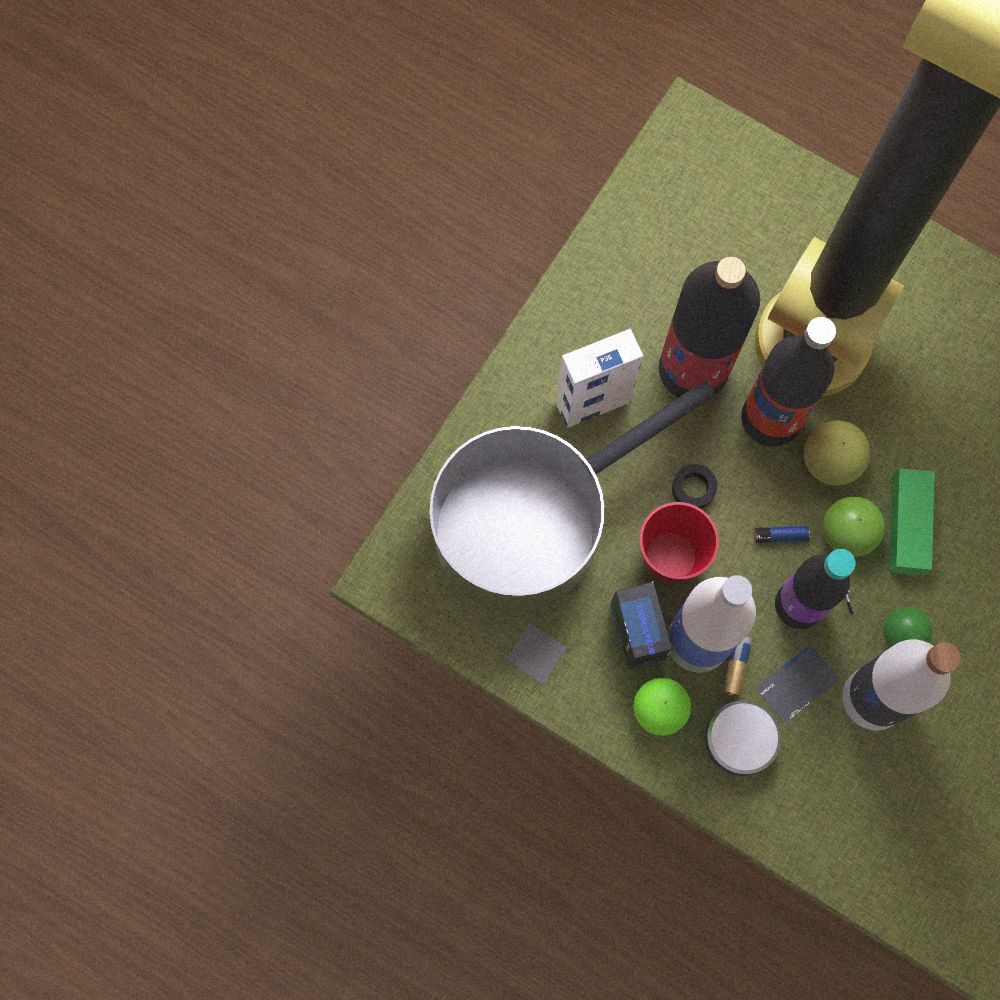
I need the actual distance from the bottle at [709, 326] to the box at [598, 378], not the on-screen one.
(A) 0.15 m (B) 0.04 m (C) 0.07 m (D) 0.02 m
(A)
Which one is farther, camera-wise: the can at [742, 738] or the spot at [46, 835]?
(A) the spot at [46, 835] (B) the can at [742, 738]
(A)
Along the viewing direction, how far away is the bottle at [709, 326]?
(A) 0.88 m (B) 1.77 m
(B)
How far back from the lens is the box at [598, 378]?
(A) 1.84 m (B) 3.16 m
(A)
Given 6 m, is the spot at [22, 111] nearer the camera than that?
(A) Yes (B) No
(A)
Can you see whether the spot at [225, 866] or the spot at [538, 291] is farther from the camera?
(A) the spot at [538, 291] (B) the spot at [225, 866]
(B)
